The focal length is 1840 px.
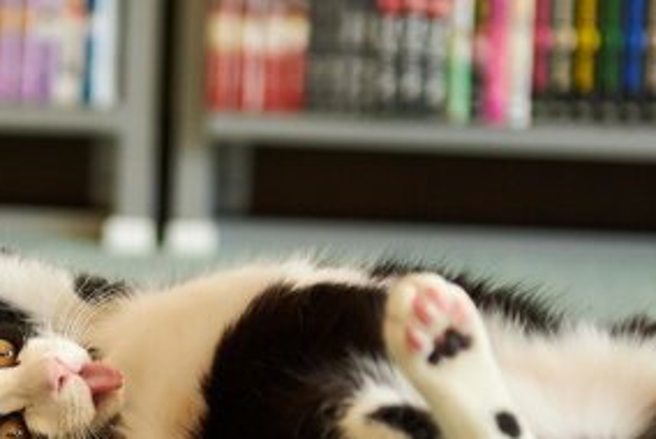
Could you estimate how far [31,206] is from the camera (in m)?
3.13

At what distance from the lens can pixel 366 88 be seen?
8.92ft

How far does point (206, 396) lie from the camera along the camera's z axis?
3.83 feet

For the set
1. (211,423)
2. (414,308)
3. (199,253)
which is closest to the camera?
(414,308)

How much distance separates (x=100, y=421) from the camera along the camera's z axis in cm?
117

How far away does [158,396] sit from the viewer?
119cm

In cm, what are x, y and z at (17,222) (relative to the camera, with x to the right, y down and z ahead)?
(-48, 0, 281)

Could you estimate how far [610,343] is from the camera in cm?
115

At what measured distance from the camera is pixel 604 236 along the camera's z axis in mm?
3010

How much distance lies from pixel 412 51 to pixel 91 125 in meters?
0.49

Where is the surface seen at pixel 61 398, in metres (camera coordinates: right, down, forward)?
(-0.17, 0.11, 1.14)

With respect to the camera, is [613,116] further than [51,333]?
Yes

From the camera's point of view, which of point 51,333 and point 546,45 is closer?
point 51,333

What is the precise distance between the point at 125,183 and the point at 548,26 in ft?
2.17

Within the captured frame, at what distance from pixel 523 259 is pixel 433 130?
23 cm

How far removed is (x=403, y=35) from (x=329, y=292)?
1556 millimetres

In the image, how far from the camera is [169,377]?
1.20 meters

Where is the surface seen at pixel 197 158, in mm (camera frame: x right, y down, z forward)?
(-196, -92, 2760)

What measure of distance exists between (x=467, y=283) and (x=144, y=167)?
1.58 meters

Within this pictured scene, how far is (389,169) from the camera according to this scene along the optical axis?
3.12 meters

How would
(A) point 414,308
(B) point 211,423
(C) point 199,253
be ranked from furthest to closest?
1. (C) point 199,253
2. (B) point 211,423
3. (A) point 414,308

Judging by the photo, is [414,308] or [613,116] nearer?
[414,308]

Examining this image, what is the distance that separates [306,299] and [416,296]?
0.27 m
